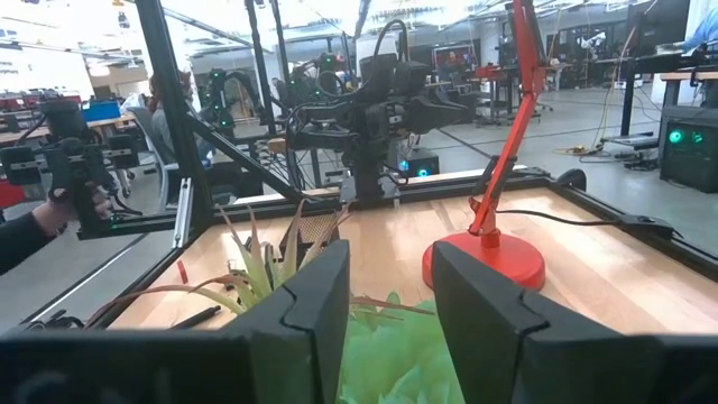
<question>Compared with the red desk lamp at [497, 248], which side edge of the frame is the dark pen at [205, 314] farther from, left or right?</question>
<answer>Right</answer>
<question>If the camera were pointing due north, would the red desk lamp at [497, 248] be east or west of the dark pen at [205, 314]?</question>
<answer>East</answer>
